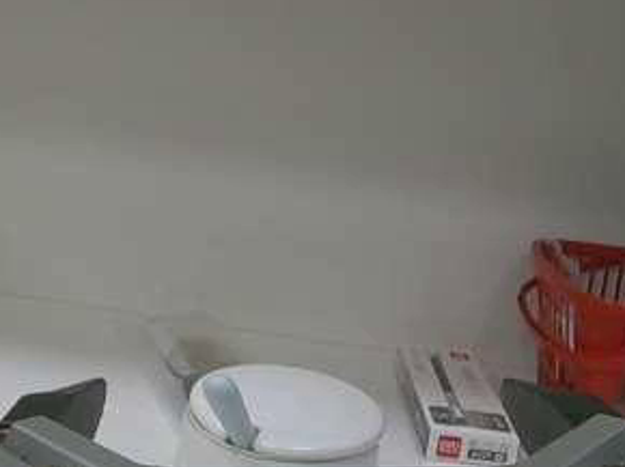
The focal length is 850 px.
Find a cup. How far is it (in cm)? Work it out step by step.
Pixel: (313, 433)
Edge pixels: (182, 416), (382, 416)
Span in pixels = 382 − 182 = 200 px
Real span ≈ 8.5 cm
Distance from the camera = focal length × real span / span in pixels = 850 × 8.5 / 200 = 36.1 cm
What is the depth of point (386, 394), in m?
0.621
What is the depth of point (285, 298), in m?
0.709
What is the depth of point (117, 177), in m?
0.705
